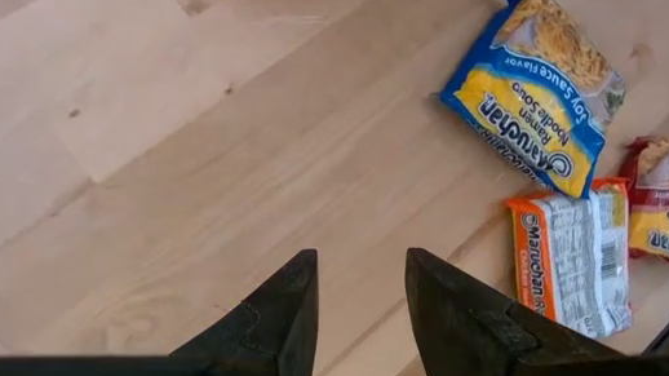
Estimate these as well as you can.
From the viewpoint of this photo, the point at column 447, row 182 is 31.3 cm away.
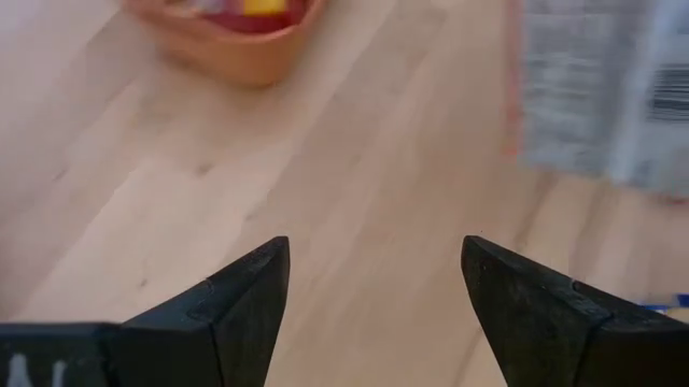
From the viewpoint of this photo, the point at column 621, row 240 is 29.1 cm away.
